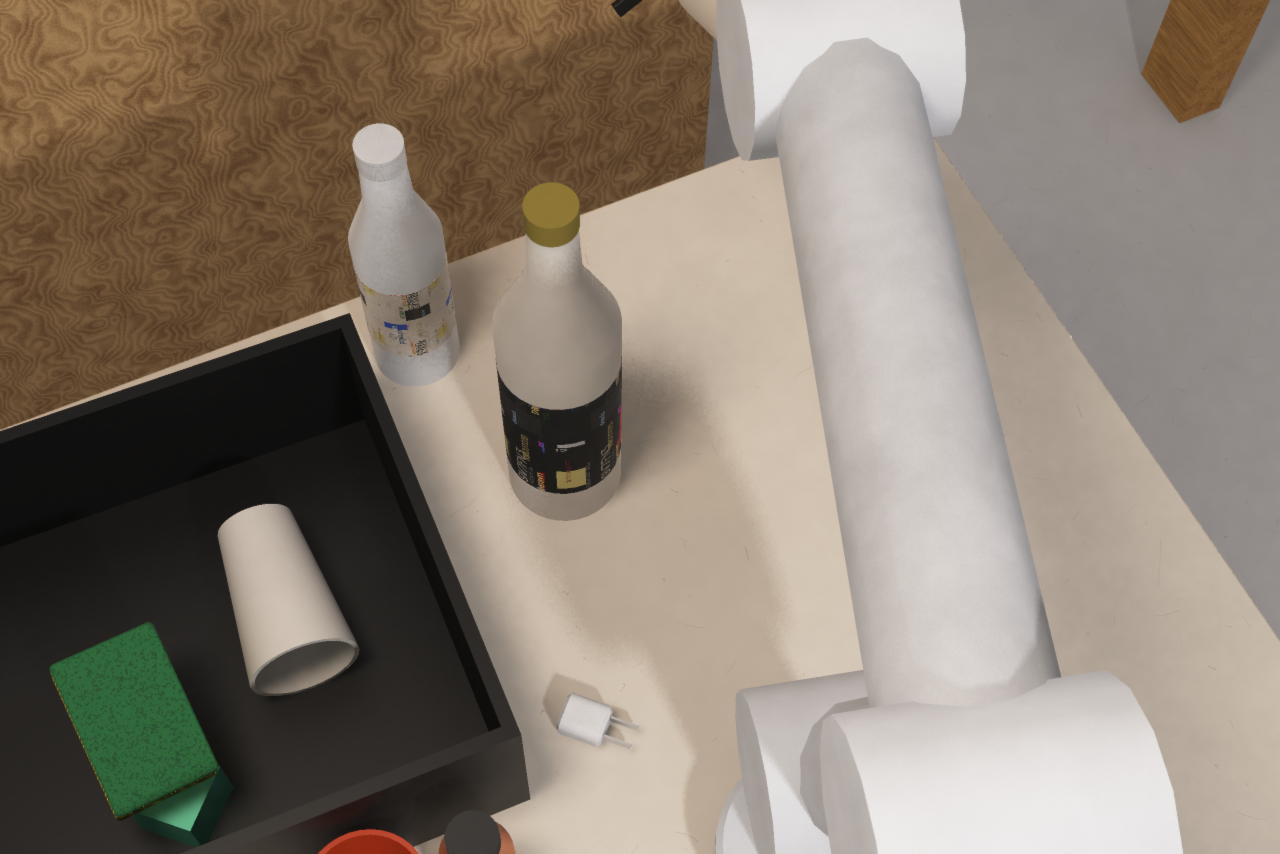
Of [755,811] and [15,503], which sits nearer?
[755,811]

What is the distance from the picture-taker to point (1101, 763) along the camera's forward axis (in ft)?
1.996

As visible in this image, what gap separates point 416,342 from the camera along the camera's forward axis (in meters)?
1.161

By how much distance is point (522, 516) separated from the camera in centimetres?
116.3

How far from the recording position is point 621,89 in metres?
1.729

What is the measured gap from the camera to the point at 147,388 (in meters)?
1.069

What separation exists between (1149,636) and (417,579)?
1.562 feet

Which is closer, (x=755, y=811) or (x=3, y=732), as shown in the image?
(x=755, y=811)

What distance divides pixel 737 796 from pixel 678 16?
2.905 ft

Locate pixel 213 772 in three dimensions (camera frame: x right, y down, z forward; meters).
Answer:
(-0.243, 0.197, 0.995)

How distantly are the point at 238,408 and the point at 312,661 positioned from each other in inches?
6.66

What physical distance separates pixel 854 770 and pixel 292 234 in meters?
1.192

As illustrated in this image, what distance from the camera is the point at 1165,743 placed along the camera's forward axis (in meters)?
1.092

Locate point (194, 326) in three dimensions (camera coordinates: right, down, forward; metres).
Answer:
(-0.445, -0.100, 1.741)

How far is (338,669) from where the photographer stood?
1.096m

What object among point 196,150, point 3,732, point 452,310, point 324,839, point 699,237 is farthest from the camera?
point 196,150

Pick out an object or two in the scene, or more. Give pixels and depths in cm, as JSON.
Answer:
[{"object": "sponge", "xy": [134, 720], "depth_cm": 98.9}, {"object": "bottle", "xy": [401, 265], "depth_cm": 108.6}]

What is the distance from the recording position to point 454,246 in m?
1.824
